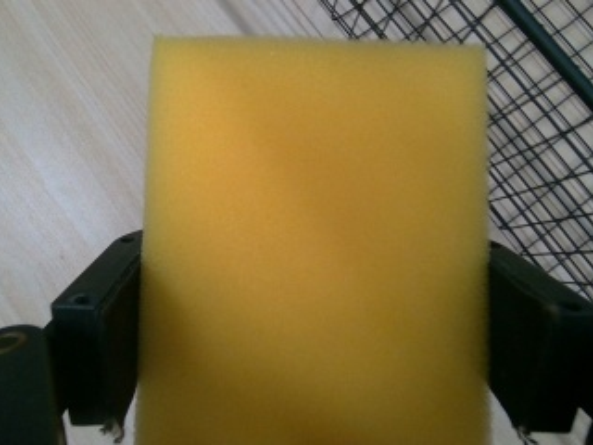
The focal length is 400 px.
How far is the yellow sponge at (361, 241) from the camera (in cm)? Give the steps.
True span: about 6.4 cm
Edge pixels: (145, 241), (484, 241)
Span in the image = 484 - 145 = 339 px
Distance from the camera = focal length * true span / span in the image = 400 * 6.4 / 339 = 7.6 cm
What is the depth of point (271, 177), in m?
0.073
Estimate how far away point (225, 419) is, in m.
0.072
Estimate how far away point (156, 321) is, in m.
0.075
